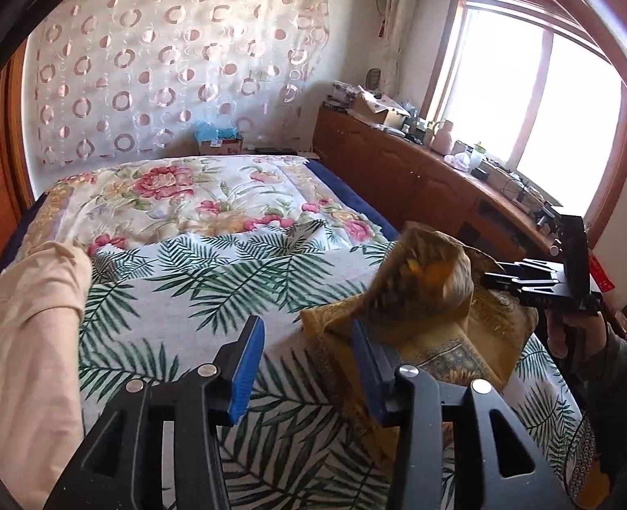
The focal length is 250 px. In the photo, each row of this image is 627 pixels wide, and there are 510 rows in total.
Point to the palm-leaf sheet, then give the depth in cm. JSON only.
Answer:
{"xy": [191, 281], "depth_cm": 22.2}

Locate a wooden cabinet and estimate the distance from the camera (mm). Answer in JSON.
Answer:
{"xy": [395, 178], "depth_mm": 1453}

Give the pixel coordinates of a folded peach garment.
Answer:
(27, 335)

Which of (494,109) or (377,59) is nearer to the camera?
(494,109)

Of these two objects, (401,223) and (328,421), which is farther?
(401,223)

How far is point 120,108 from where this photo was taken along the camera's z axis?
3.647 ft

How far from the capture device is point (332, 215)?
2.987 ft

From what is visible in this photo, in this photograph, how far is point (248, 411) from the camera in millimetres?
147

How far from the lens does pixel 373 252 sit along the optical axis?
325mm

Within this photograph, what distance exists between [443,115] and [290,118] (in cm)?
120.9

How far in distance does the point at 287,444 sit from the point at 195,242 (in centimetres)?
56.3

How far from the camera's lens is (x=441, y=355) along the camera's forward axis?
0.531 feet

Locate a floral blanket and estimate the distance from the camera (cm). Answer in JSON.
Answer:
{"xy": [171, 199], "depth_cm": 78.0}

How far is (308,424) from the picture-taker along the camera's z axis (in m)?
0.15

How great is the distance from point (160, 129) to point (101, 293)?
175.8cm

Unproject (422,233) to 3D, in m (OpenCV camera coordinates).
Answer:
(0.074, -0.015, 0.159)

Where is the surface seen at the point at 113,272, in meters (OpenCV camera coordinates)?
(-0.420, 0.035, 0.409)

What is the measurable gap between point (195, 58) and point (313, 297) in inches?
72.69

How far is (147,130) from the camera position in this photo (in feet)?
4.37

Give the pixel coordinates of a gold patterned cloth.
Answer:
(429,302)

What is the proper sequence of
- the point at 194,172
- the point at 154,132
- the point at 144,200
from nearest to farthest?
1. the point at 144,200
2. the point at 194,172
3. the point at 154,132

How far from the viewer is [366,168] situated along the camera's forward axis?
1639 mm
